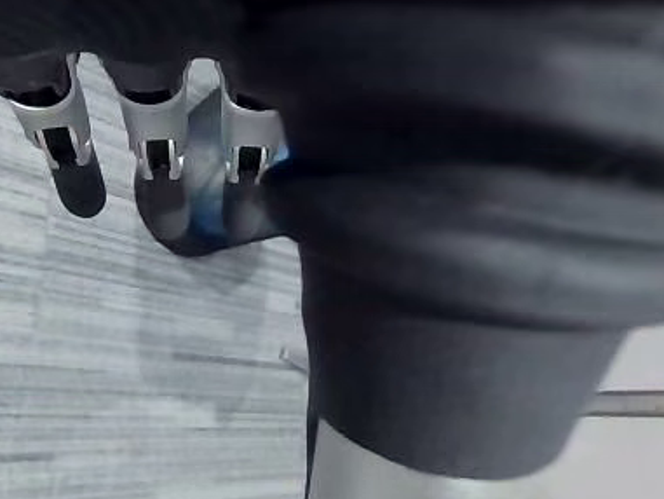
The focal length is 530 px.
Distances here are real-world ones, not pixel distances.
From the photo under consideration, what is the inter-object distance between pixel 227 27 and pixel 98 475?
67.5 cm

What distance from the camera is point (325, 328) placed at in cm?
7.5

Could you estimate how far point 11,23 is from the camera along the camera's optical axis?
0.078 metres

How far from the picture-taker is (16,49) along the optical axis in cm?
8.4

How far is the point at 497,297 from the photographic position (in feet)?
0.210

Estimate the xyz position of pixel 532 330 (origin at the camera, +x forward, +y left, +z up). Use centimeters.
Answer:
(6.8, -2.5, -1.0)

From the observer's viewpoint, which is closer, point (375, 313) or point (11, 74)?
point (375, 313)

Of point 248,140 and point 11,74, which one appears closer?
point 11,74

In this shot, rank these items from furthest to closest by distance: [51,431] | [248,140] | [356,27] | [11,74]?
[51,431] → [248,140] → [11,74] → [356,27]

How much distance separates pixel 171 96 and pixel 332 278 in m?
0.085

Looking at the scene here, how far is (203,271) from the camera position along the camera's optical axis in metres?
0.760

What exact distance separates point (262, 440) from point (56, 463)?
0.319 metres

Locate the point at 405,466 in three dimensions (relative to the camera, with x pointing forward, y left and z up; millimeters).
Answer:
(72, -10, -30)

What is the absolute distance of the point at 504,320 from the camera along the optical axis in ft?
0.216

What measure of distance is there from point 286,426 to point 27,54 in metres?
0.821

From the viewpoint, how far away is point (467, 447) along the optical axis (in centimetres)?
7.0

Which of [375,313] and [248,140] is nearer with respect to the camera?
[375,313]

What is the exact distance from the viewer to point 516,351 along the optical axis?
0.069m

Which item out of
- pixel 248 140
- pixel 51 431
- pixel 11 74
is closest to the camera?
pixel 11 74

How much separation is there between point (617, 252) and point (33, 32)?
0.286 feet

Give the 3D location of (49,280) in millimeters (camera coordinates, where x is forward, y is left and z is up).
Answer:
(593, 338, -36)

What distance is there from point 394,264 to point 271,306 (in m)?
0.804

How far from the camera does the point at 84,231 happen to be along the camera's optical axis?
635mm
